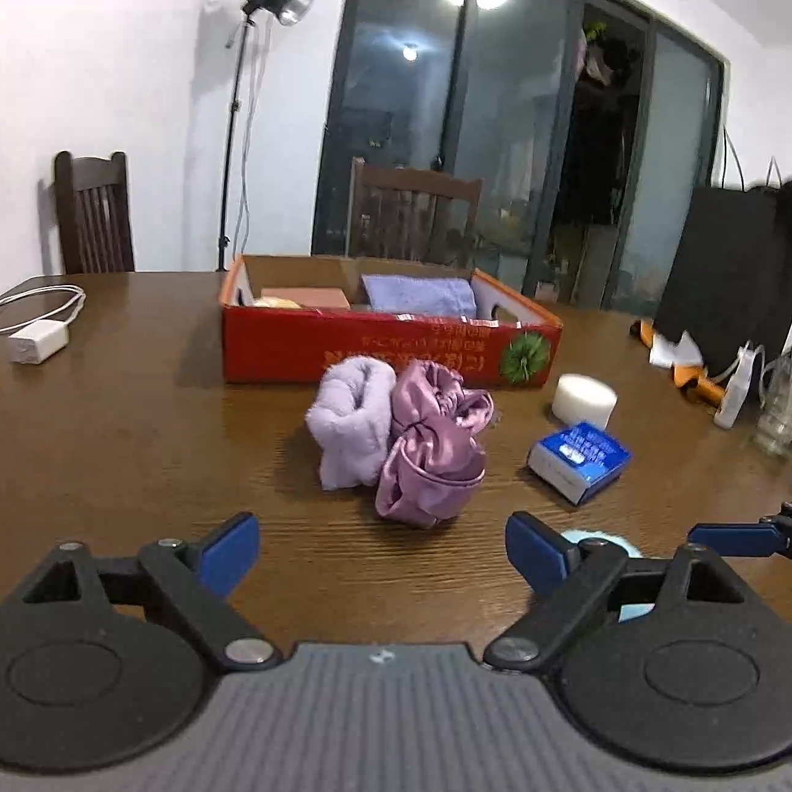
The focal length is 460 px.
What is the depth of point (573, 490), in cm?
29.0
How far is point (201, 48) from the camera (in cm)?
133.8
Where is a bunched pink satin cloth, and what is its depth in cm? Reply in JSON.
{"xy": [436, 458], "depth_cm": 25.0}
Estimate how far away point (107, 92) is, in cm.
74.8
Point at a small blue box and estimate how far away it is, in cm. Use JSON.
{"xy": [579, 461], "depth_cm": 29.4}
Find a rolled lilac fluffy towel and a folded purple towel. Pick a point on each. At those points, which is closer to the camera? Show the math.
Rolled lilac fluffy towel: at (354, 421), depth ≈ 25.8 cm
Folded purple towel: at (421, 297), depth ≈ 55.2 cm
Comparison: 25.8 < 55.2
Answer: rolled lilac fluffy towel
